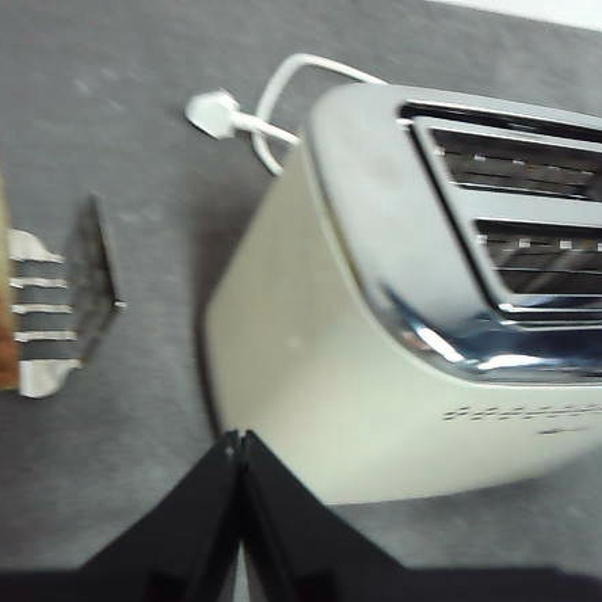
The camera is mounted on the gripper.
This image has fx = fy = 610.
(1) Robot self-check: advance 400 millimetres in gripper direction; still short of the rack at (x=67, y=305)? True or false?
Solution: False.
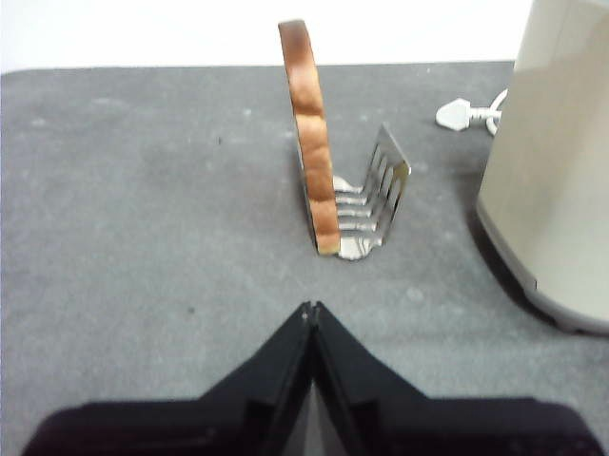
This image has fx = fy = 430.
(2) Robot self-check: advance 80 millimetres in gripper direction; still short of the bread at (x=309, y=128)? True or false?
Solution: True.
